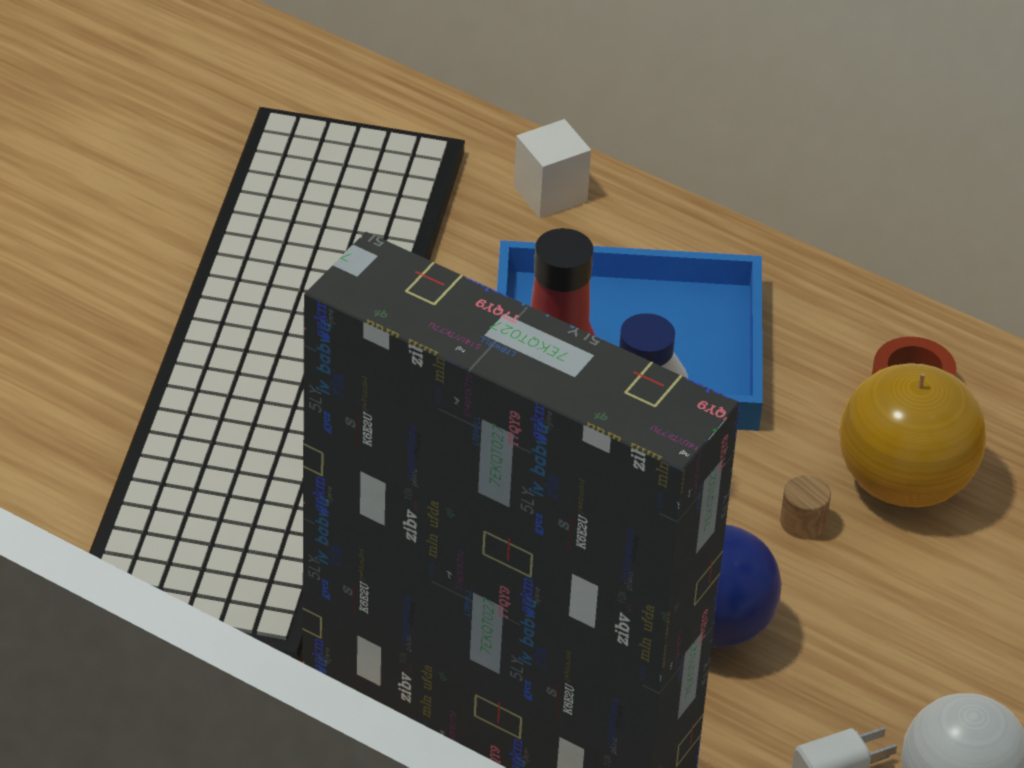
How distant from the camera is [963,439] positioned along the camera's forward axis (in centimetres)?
211.0

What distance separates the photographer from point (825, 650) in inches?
81.73

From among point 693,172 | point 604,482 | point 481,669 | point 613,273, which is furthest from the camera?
point 693,172

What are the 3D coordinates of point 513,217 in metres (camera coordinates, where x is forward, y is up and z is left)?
(2.315, 0.101, -0.001)

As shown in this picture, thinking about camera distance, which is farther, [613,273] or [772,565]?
[613,273]

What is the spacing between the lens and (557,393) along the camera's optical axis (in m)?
1.793

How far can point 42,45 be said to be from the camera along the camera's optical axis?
241.1 cm

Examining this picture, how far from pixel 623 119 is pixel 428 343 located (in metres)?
0.902

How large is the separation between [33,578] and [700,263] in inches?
33.54

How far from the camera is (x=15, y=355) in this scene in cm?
221.2

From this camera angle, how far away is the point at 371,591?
6.404 ft

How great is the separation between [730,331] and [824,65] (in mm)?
366

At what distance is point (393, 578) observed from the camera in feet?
6.348

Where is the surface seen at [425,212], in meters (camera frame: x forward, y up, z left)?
(2.294, 0.103, 0.052)

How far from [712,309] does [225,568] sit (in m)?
0.360

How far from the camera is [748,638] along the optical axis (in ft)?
6.726

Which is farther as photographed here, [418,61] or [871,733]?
[418,61]
